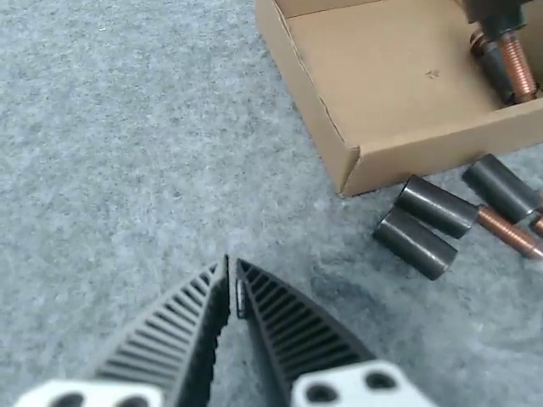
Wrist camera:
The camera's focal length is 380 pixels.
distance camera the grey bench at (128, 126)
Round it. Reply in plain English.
The depth is 22cm.
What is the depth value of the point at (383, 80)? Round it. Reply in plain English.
The point at (383, 80) sits about 25cm away.
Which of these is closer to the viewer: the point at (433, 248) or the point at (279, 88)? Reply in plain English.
Going with the point at (433, 248).
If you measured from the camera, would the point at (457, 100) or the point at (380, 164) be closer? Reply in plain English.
The point at (380, 164) is closer to the camera.
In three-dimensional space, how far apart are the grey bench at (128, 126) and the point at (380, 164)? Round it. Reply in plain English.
14cm
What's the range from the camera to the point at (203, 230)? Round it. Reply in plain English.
The point at (203, 230) sits about 20cm away.
